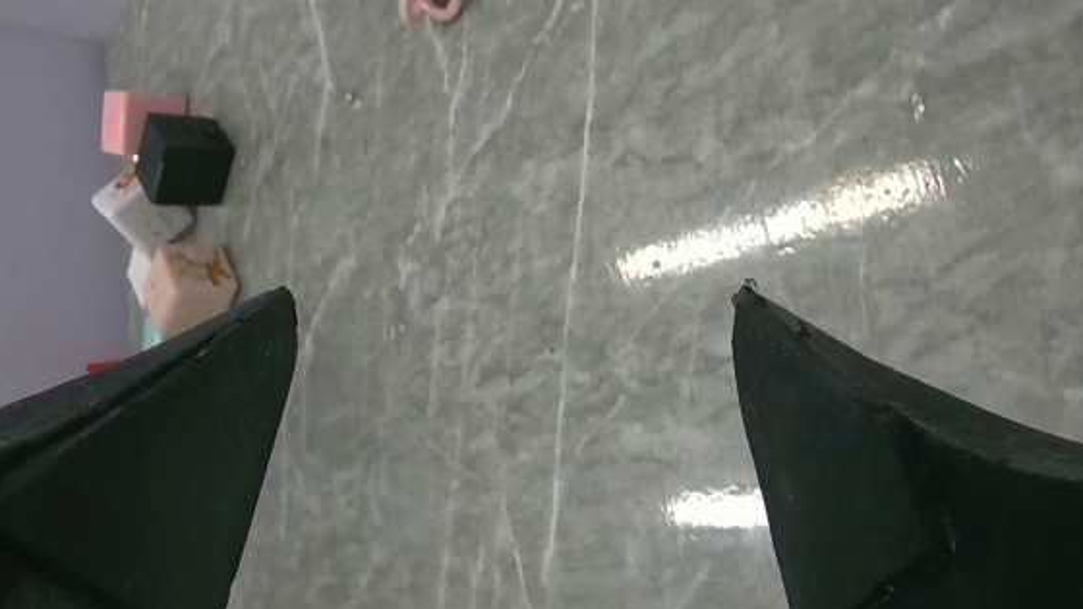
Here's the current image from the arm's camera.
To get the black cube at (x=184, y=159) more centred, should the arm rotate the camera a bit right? no
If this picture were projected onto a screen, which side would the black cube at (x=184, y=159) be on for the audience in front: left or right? left
